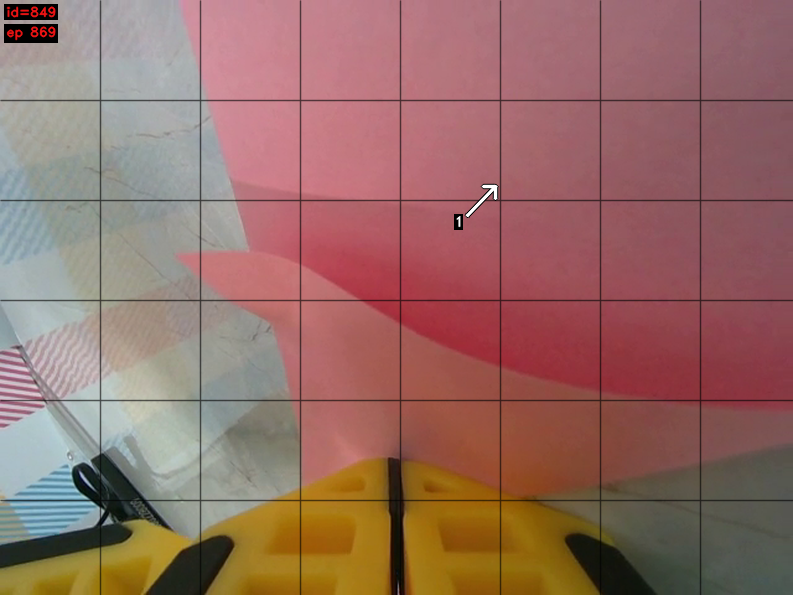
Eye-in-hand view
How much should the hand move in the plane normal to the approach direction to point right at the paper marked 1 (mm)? right by 10 mm / up by 60 mm
